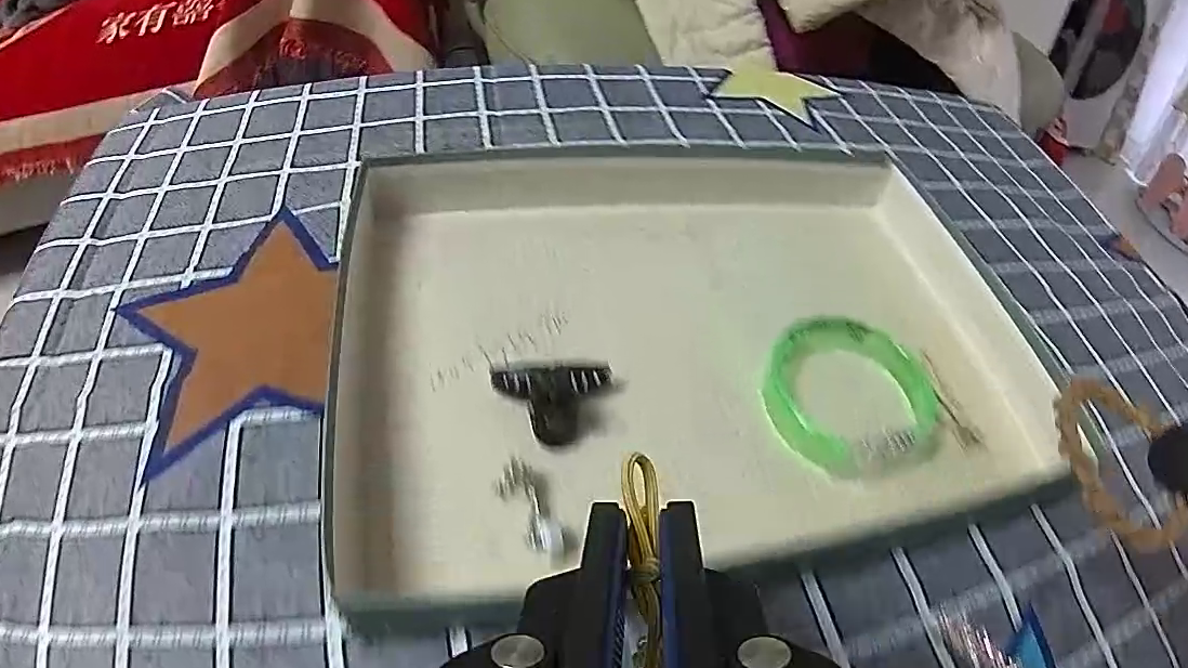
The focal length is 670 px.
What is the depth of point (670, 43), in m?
0.64
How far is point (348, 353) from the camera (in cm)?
22.3
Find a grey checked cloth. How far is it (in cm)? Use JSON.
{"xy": [99, 587], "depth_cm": 16.2}
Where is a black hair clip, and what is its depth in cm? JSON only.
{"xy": [555, 394], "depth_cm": 23.3}
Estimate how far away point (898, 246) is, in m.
0.36
